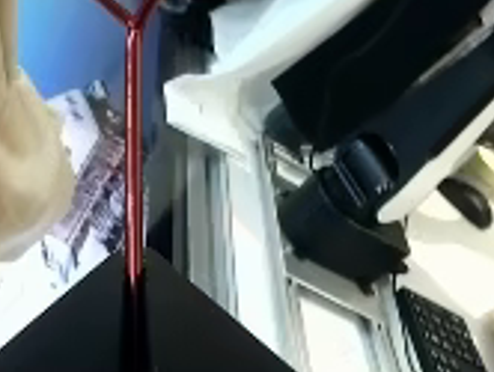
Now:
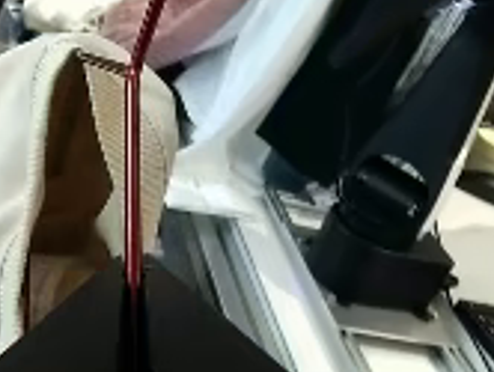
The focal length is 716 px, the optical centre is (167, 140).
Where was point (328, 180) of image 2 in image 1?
[324, 146]
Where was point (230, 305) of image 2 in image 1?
[198, 225]
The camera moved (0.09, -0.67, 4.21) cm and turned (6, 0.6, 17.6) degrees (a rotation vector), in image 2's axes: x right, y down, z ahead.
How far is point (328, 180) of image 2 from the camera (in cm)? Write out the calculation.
In image 1: (324, 146)
Lens distortion: small
With the camera's turn undone = (324, 146) rotated by (-6, -0.6, -17.6) degrees = (323, 173)
Parallax in y = 173 - 180 = -7 px, too small to triangulate
Depth by eye ≈ 89.6 cm
